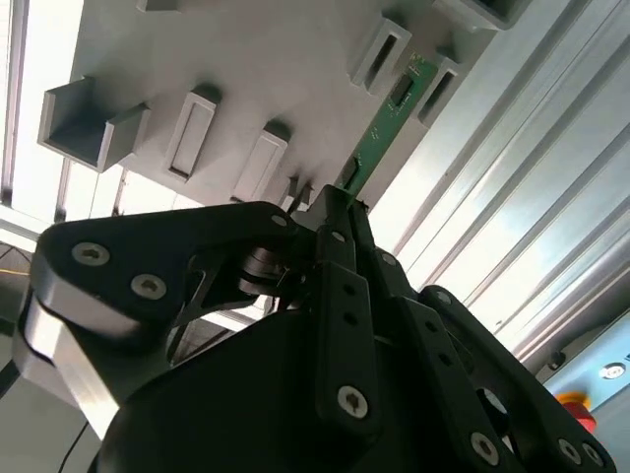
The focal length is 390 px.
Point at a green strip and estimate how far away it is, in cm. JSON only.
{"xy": [416, 79], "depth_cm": 15.5}
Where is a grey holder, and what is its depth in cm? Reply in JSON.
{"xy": [77, 130], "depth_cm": 23.1}
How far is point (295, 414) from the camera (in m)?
0.067
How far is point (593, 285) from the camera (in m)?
0.302
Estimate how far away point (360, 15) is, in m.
0.210
